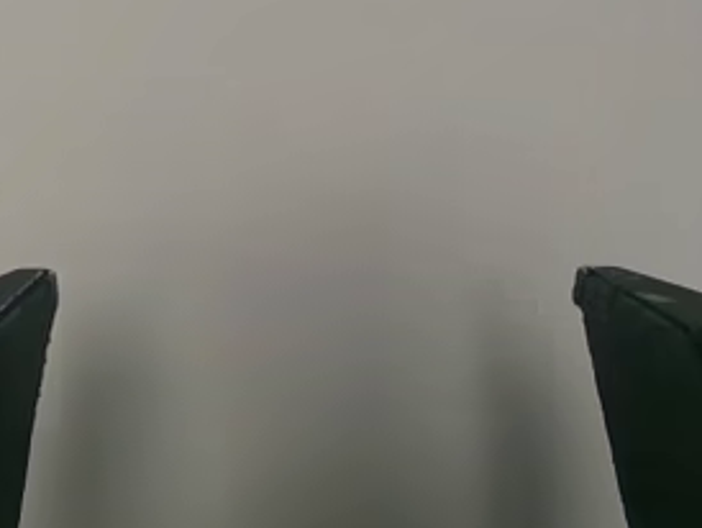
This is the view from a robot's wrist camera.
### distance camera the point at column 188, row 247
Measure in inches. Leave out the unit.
6.9

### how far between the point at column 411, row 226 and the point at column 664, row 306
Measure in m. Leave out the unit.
0.080

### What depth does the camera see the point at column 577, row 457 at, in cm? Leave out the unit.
20.0

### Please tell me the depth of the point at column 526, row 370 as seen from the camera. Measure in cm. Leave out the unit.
19.6

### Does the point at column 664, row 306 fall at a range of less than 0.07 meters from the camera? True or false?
False

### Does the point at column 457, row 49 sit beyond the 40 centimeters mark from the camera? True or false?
False

